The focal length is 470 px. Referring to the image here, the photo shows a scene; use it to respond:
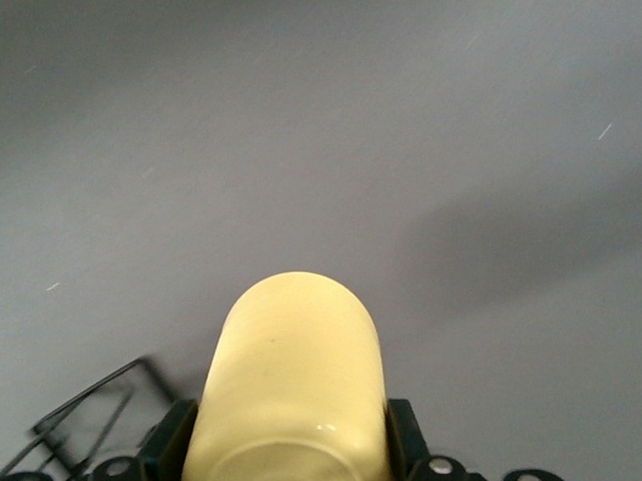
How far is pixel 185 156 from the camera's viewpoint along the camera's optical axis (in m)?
0.346

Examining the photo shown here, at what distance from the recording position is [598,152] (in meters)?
0.323

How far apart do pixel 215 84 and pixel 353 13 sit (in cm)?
10.5

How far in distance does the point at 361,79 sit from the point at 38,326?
1.074ft

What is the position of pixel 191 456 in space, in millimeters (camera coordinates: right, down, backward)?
(-35, 59, -124)

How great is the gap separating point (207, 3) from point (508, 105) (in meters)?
0.215

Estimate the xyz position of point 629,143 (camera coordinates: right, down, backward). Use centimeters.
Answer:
(20.7, -6.5, -32.0)

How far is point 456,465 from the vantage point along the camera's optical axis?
11.0cm

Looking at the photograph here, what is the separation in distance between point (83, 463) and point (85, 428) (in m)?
0.031

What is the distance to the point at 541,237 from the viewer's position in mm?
338

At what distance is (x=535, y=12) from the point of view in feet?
1.011

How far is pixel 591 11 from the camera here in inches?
12.03

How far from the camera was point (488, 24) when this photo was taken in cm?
31.2

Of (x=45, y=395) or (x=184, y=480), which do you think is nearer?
(x=184, y=480)

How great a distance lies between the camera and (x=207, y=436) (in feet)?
0.407

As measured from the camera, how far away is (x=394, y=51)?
32.1 cm

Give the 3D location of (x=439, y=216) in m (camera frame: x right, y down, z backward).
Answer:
(0.085, -0.017, -0.341)

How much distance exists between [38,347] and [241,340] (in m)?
0.317

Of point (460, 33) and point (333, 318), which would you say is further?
point (460, 33)

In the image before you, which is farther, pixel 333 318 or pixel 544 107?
pixel 544 107

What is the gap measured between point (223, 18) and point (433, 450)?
1.199ft

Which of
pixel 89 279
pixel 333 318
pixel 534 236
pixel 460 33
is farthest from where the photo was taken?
pixel 89 279

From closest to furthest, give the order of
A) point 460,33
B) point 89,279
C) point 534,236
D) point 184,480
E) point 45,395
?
point 184,480
point 460,33
point 534,236
point 89,279
point 45,395
